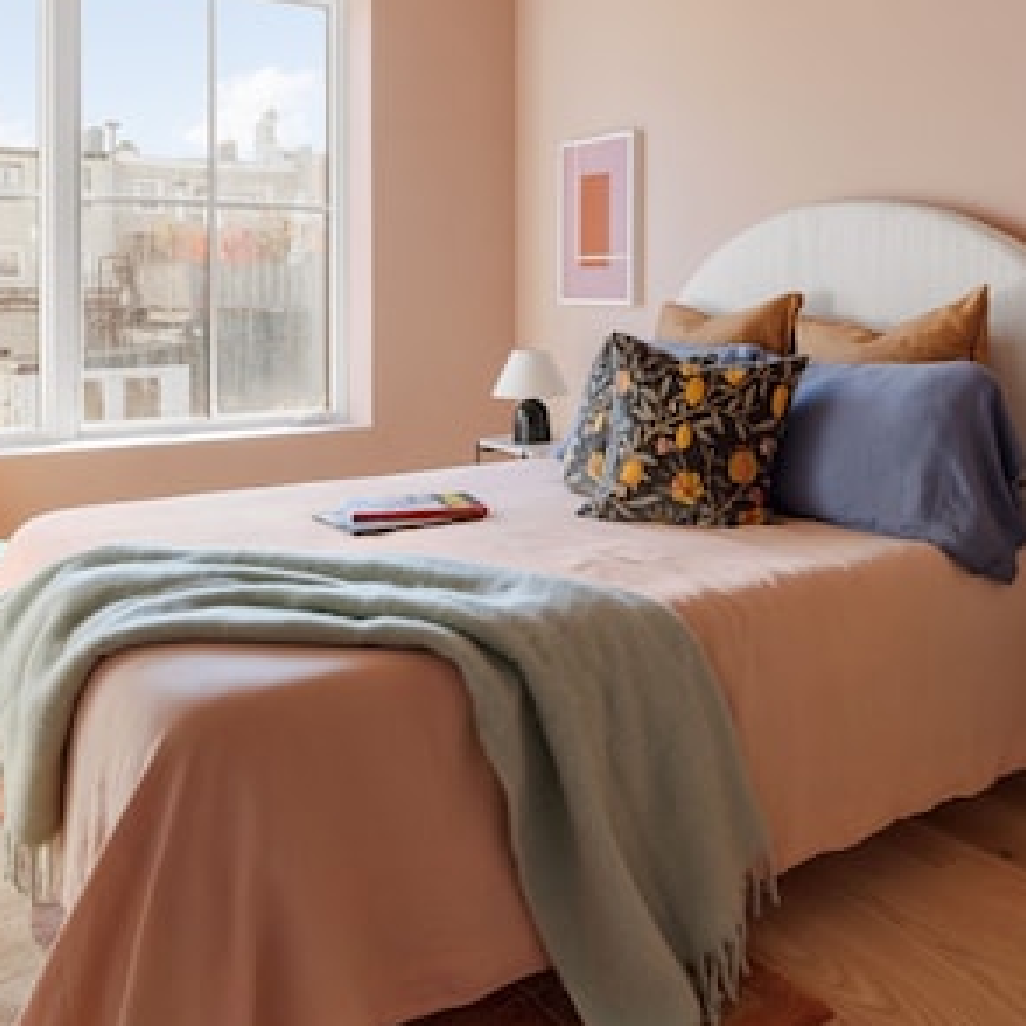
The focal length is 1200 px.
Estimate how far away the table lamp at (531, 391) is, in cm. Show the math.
Endpoints: (526, 347), (526, 447)
Actual span ≈ 33.8 cm
Span in pixels = 447 - 347 = 100 px
Depth = focal length × actual span / span in pixels = 1200 × 33.8 / 100 = 405.6 cm
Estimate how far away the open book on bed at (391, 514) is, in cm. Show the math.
Endpoints: (319, 522), (486, 504)
Actual span ≈ 38.1 cm
Span in pixels = √((486 - 319)² + (522 - 504)²) = 168 px
Depth = focal length × actual span / span in pixels = 1200 × 38.1 / 168 = 272.1 cm
